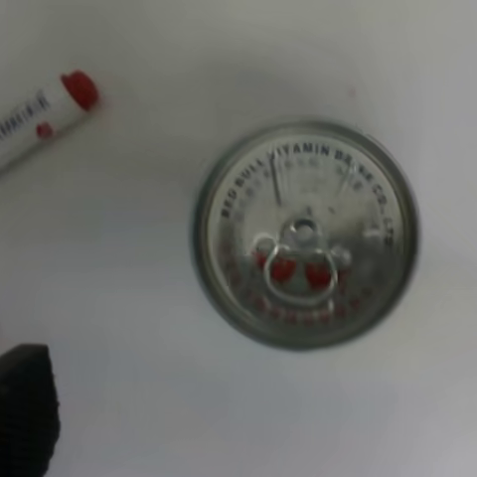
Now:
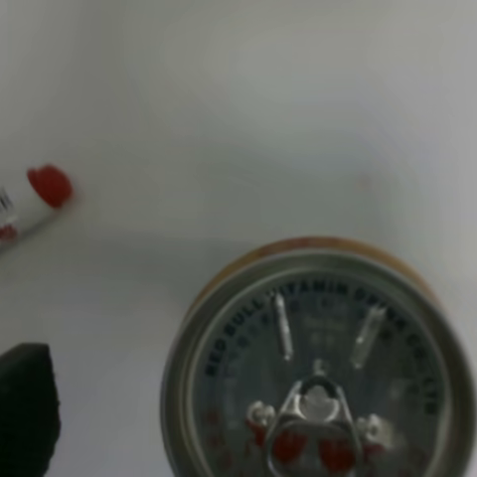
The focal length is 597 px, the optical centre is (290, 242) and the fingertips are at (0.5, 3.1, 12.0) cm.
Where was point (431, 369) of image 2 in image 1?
[390, 211]
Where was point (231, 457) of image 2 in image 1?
[240, 277]
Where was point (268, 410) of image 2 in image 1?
[268, 244]
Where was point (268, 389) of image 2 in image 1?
[268, 227]
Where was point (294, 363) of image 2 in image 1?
[287, 207]
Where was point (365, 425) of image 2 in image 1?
[339, 253]
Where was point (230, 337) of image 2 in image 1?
[239, 188]
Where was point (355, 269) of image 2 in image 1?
[334, 134]
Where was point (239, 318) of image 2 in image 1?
[247, 173]
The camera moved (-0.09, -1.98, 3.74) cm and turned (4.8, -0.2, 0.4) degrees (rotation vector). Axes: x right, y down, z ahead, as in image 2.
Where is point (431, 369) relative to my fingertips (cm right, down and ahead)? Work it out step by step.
In image 1: (390, 211)
Lens distortion: small
Without the rotation = (390, 211) rotated by (-4.8, 0.2, -0.4) degrees = (392, 260)
Parallax in y = 260 - 369 = -109 px
Pixels from centre = 260 - 242 = 18 px
Depth = (focal length × move down - pixels from centre × move ahead) / parallax = (597 × (-1.98) - 18 × 3.74) / (-109) = (-1182.06 - 67.32) / (-109) = -1249.38 / (-109) = 11.5 cm
Right of the camera = (x - centre x) × depth / focal length = (431 - 290) × 11.5 / 597 = 2.7 cm
Down from the camera = (y - centre y) × depth / focal length = (369 - 242) × 11.5 / 597 = 2.4 cm
Offset = (right, down, depth) - fingertips = (2.7, 2.4, 11.5) - (0.5, 3.1, 12.0) = (2.2, -0.7, -0.5) cm
Between the fingers? maybe
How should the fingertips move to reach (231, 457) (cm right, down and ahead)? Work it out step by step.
In image 1: (240, 277)
Lens distortion: small
Without the rotation = (240, 277) rotated by (-4.8, 0.2, -0.4) degrees = (242, 328)
Parallax in y = 328 - 457 = -129 px
Pixels from centre = 328 - 242 = 86 px
Depth = (focal length × move down - pixels from centre × move ahead) / parallax = (597 × (-1.98) - 86 × 3.74) / (-129) = (-1182.06 - 321.64) / (-129) = -1503.7 / (-129) = 11.7 cm
Right of the camera = (x - centre x) × depth / focal length = (231 - 290) × 11.7 / 597 = -1.2 cm
Down from the camera = (y - centre y) × depth / focal length = (457 - 242) × 11.7 / 597 = 4.2 cm
Offset = (right, down, depth) - fingertips = (-1.2, 4.2, 11.7) - (0.5, 3.1, 12.0) = (-1.7, 1.1, -0.3) cm
Between the fingers? yes
